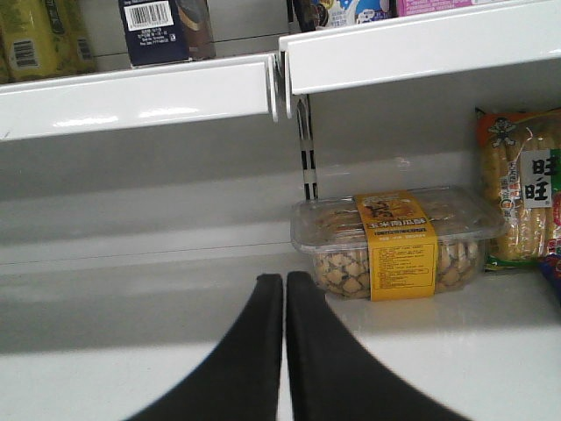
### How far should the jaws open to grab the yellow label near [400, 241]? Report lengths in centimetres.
Probably around 7.3 cm.

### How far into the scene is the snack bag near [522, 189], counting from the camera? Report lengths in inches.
20.8 in, roughly.

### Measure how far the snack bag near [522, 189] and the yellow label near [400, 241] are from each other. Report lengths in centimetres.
My estimate is 18.6 cm.

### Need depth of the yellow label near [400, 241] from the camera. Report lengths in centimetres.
About 46.7 cm from the camera.

